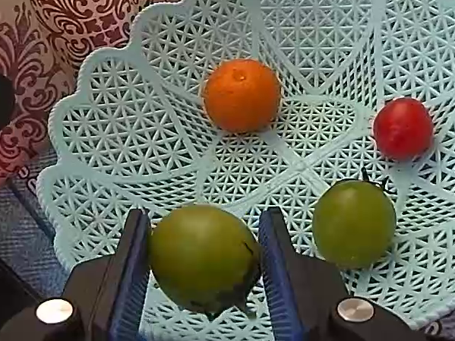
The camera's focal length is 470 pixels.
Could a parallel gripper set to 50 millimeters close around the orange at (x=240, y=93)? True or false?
true

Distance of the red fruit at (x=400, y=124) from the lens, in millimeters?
Somewhere near 193 millimeters.

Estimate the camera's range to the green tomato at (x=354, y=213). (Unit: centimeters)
I'd say 16.1 centimeters.

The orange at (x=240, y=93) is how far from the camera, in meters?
About 0.226 meters from the camera.

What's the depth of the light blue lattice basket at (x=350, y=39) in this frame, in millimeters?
Depth: 249 millimeters.

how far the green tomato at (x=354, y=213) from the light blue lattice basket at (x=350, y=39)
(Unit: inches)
That's roughly 4.7 inches.

